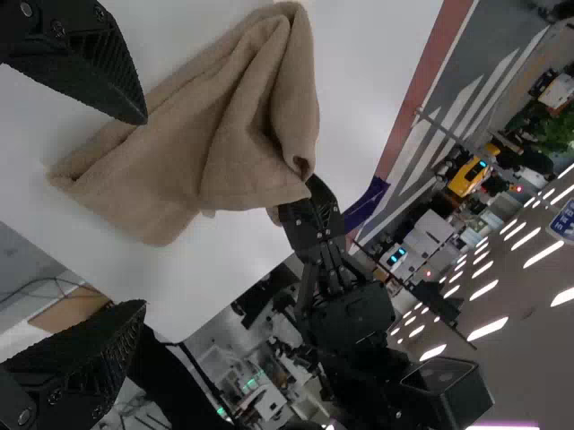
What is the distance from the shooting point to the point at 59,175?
268 mm

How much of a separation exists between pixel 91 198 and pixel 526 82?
799.5 centimetres

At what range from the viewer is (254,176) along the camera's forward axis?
0.338m

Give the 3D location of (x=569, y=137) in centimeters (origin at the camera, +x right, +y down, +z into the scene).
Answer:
(643.8, -168.8, 791.3)

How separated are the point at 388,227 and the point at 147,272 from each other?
7.382 metres

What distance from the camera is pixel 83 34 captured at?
120 mm

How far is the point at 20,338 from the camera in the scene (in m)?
1.506

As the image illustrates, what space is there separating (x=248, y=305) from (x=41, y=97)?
3.305 metres

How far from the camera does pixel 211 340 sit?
4.028m

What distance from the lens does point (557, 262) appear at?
5668 millimetres

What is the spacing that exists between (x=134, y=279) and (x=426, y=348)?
26.792ft

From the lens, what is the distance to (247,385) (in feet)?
15.431

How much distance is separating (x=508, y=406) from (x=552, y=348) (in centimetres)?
89.8

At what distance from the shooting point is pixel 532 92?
7.201m

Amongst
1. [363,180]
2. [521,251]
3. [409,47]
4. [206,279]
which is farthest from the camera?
[521,251]

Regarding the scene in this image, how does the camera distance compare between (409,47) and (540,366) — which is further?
(540,366)

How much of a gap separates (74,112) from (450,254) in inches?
405.14

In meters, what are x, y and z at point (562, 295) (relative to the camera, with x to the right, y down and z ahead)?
(3.847, 1.166, 4.851)

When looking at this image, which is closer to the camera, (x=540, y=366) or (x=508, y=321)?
(x=540, y=366)

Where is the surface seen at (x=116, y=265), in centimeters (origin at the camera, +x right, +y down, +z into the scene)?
(-19.5, 6.2, 40.2)

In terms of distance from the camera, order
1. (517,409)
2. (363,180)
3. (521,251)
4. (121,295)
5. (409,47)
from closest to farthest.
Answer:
(121,295)
(409,47)
(363,180)
(517,409)
(521,251)

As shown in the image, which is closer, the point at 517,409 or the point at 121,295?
the point at 121,295

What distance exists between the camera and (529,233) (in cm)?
773.9
